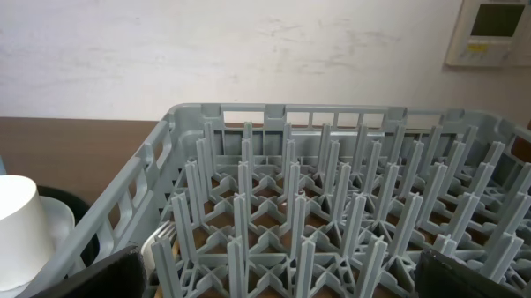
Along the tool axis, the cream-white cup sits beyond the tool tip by 12.3 cm.
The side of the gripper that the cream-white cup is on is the left.
